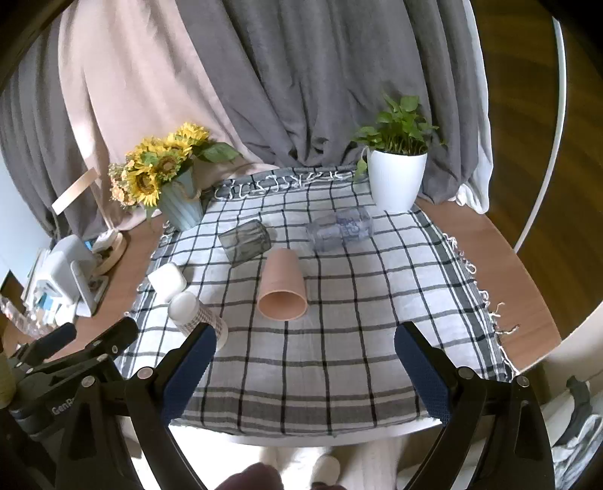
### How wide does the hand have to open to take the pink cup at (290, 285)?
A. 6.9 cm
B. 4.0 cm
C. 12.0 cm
A

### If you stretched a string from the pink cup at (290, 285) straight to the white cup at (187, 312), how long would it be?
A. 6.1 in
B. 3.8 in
A

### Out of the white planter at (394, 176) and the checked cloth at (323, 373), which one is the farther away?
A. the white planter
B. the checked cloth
A

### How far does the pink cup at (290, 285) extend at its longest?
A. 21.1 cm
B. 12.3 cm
B

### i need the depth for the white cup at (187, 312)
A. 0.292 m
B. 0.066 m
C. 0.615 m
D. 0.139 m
A

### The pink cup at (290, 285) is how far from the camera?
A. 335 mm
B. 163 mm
A

